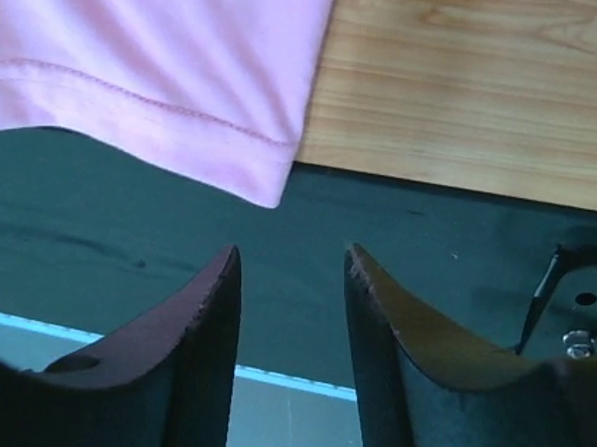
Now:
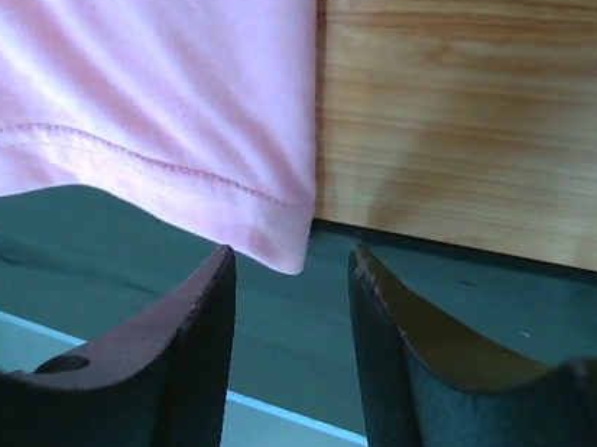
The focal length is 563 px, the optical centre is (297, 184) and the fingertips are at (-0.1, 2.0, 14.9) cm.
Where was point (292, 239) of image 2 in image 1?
[276, 175]
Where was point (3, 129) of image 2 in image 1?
out of view
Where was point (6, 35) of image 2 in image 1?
out of view
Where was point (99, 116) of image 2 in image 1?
[103, 55]
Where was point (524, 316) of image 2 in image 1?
[455, 239]
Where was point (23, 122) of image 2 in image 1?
[16, 57]
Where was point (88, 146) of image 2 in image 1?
[80, 86]
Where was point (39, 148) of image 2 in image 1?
[26, 85]
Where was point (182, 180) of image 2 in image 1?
[176, 120]
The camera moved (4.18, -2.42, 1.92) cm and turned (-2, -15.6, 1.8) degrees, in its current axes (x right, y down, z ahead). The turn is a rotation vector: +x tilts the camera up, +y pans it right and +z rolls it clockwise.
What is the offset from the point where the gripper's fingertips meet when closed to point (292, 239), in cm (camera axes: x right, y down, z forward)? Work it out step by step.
Match in image 1: (276, 175)
Lens distortion: small
Without the rotation = (276, 175) rotated by (2, 15.6, -1.8) degrees = (431, 153)
Disparity in x = 431 - 292 = 139 px
Pixels from centre = 431 - 297 = 134 px
Depth = (focal length * move right - pixels from centre * move ahead) / disparity = (563 * 4.18 - 134 * 1.92) / 139 = (2353.34 - 257.28) / 139 = 2096.06 / 139 = 15.1 cm
Right of the camera = (x - centre x) * depth / focal length = (292 - 297) * 15.1 / 563 = -0.1 cm
Down from the camera = (y - centre y) * depth / focal length = (239 - 184) * 15.1 / 563 = 1.5 cm
Offset = (right, down, depth) - fingertips = (-0.1, 1.5, 15.1) - (-0.1, 2.0, 14.9) = (0.0, -0.5, 0.2) cm
Between the fingers? yes
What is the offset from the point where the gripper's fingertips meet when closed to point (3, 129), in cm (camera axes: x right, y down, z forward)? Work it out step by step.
Match in image 1: out of view, so can't triangulate
Depth by eye ~ 15.9 cm
Right of the camera = (x - centre x) * depth / focal length = (3 - 297) * 15.9 / 563 = -8.3 cm
Down from the camera = (y - centre y) * depth / focal length = (129 - 184) * 15.9 / 563 = -1.6 cm
Offset = (right, down, depth) - fingertips = (-8.3, -1.6, 15.9) - (-0.1, 2.0, 14.9) = (-8.2, -3.6, 1.0) cm
Between the fingers? no
